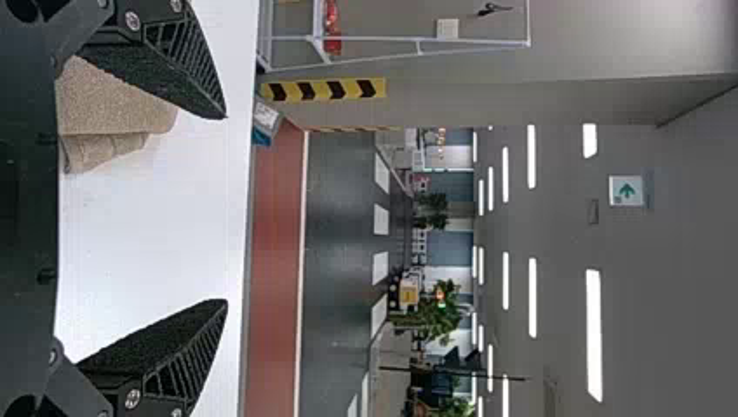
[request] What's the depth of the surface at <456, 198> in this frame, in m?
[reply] 11.15 m
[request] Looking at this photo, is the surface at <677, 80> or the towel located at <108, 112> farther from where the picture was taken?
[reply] the surface at <677, 80>
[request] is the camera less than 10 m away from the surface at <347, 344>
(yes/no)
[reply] yes
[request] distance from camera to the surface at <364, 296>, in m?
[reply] 6.02 m
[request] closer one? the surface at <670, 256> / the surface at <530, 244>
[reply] the surface at <670, 256>
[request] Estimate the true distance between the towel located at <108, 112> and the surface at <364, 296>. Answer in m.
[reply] 5.90 m
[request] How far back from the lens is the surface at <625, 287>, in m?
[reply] 3.18 m
